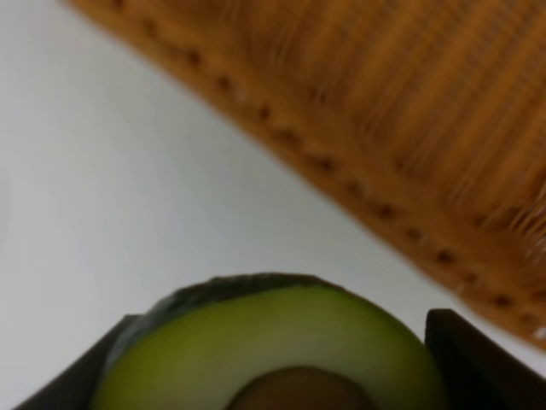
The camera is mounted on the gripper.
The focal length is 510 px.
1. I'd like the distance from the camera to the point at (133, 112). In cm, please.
Around 21 centimeters.
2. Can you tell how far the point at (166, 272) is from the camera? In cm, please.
About 22 centimeters from the camera.
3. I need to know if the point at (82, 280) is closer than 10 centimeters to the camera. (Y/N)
N
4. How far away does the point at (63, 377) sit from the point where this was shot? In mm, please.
It's 99 millimeters away.
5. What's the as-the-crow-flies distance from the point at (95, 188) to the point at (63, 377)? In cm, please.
Roughly 12 centimeters in a straight line.
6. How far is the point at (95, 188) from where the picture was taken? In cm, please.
I'd say 21 centimeters.
